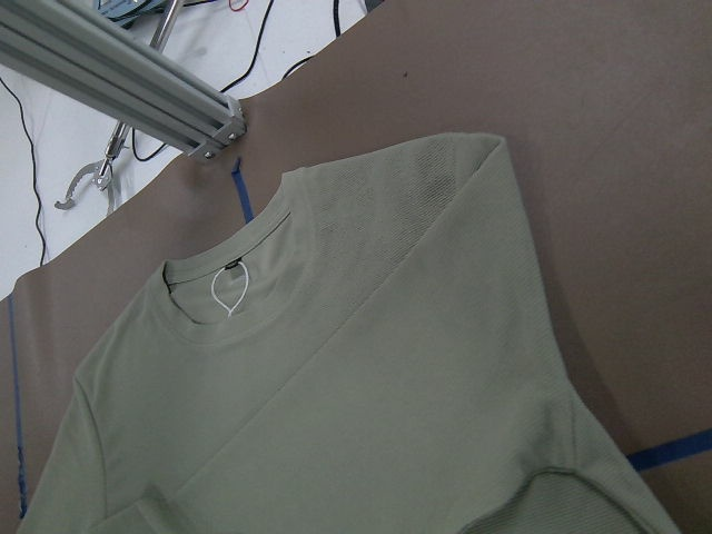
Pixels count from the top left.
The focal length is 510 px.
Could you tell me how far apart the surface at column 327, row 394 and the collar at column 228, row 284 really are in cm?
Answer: 14.9
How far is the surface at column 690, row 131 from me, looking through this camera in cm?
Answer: 31.2
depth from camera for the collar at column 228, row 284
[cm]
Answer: 48.0
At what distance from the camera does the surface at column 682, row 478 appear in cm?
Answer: 28.2
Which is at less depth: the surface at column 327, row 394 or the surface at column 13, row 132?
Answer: surface at column 327, row 394
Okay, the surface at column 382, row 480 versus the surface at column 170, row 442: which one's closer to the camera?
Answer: surface at column 382, row 480
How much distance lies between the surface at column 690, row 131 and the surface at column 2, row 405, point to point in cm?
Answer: 76.2
